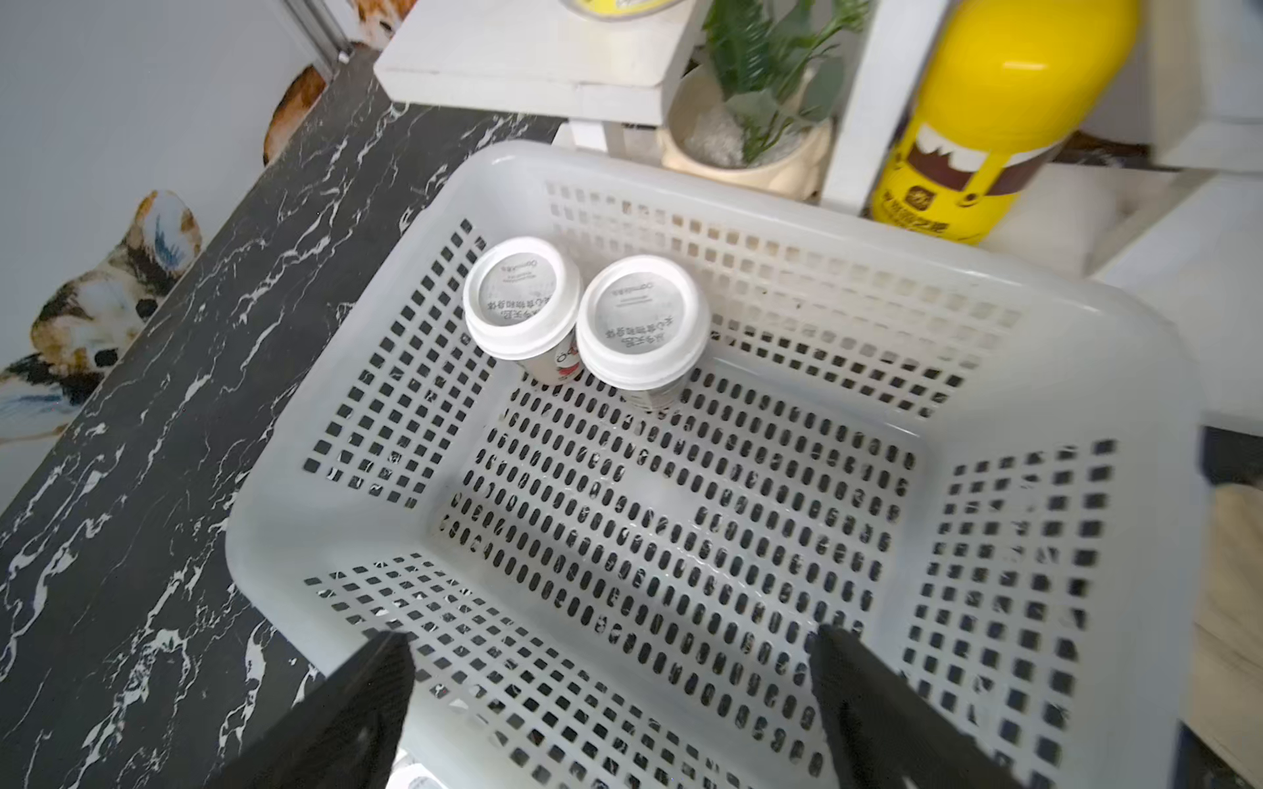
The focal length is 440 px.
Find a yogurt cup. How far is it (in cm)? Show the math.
Location: (523, 286)
Edges: (519, 364), (524, 236)
Span in the image = sqrt((524 - 519)^2 + (364 - 236)^2) = 128 px
True span ≈ 7.2 cm
Distance = focal length * true span / span in the image = 440 * 7.2 / 128 = 24.8 cm
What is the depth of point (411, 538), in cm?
28.7
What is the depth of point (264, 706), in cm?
28.6
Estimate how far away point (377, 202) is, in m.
0.440
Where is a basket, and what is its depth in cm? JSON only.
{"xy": [914, 467], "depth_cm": 25.4}
